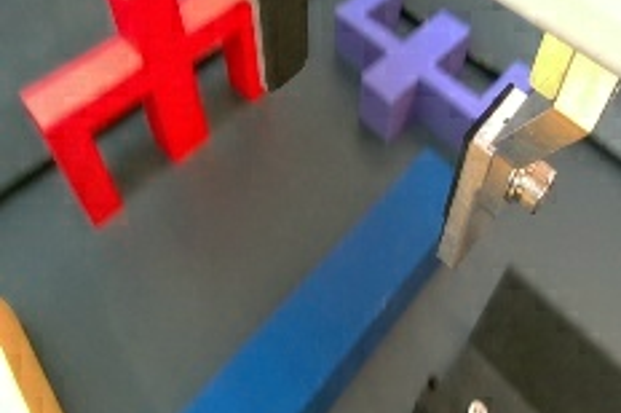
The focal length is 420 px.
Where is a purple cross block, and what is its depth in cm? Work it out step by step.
Pixel: (413, 79)
Endpoints: (375, 133), (453, 18)
Span in pixels = √((453 - 375)² + (133 - 18)²) = 139 px
True span ≈ 10.3 cm
Distance from the camera = focal length × true span / span in pixels = 420 × 10.3 / 139 = 31.1 cm
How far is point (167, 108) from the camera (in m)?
0.281
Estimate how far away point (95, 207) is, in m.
0.272
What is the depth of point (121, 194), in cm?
29.4
